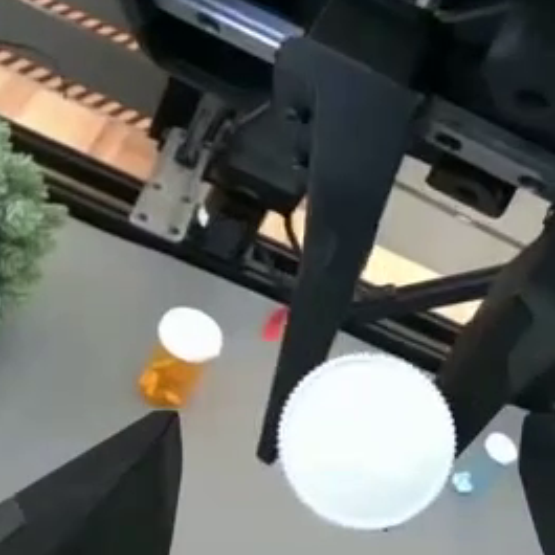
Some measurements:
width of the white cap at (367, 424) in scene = 0.026 metres.
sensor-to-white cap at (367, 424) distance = 0.099 metres.
